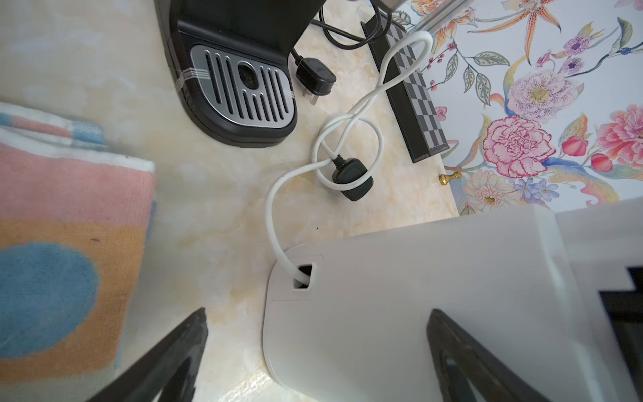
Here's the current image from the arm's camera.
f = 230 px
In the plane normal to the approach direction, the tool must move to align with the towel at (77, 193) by 12 centimetres left and 4 centimetres up.
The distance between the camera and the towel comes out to 11 centimetres.
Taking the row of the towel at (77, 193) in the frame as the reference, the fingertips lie below it.
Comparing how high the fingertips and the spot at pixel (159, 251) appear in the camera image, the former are lower.
